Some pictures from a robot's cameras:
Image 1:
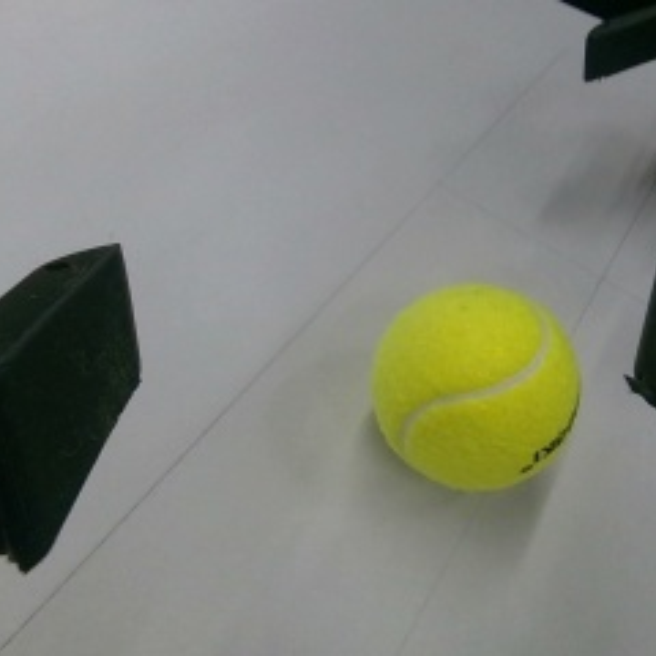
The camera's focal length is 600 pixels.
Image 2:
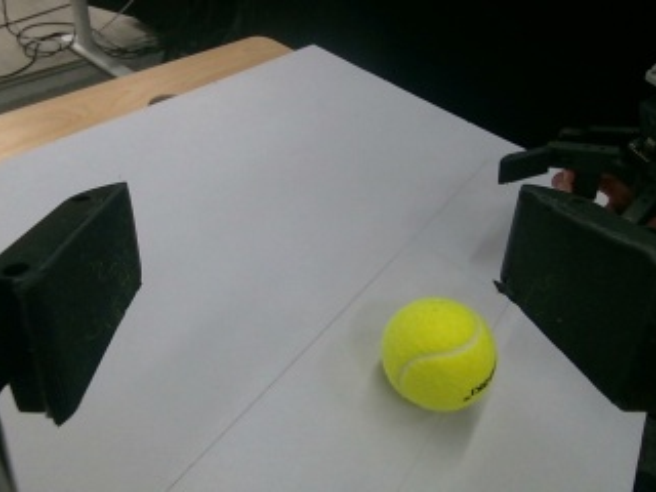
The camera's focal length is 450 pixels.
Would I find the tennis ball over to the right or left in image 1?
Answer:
right
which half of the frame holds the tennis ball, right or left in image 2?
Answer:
right
